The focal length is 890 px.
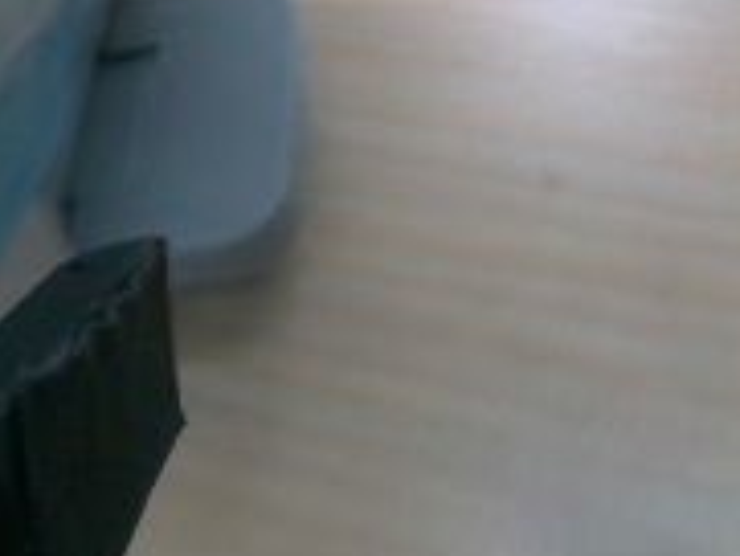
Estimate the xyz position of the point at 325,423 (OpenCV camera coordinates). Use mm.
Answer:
(-8, 26, 164)

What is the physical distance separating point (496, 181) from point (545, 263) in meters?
0.023

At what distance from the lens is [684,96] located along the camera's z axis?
0.197 metres

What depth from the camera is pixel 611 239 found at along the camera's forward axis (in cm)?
17.8

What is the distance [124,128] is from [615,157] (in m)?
0.104

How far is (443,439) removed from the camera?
15.9 centimetres

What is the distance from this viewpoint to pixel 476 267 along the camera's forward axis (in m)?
0.178

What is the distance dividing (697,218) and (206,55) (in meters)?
0.109

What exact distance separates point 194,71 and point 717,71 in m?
0.118

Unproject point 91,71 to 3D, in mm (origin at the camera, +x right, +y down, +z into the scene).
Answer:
(-60, -45, 191)

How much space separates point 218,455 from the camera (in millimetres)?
162

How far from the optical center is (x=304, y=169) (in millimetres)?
197

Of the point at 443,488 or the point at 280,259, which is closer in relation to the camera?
the point at 443,488

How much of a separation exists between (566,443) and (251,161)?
7.9 cm

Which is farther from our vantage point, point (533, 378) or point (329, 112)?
point (329, 112)

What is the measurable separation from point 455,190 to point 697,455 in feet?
0.236

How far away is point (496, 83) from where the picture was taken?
204mm

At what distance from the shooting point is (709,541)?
0.145 m

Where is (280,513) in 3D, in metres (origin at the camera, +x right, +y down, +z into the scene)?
(-0.015, 0.040, 0.155)

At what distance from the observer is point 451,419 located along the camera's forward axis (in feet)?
0.529

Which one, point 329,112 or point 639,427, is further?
point 329,112
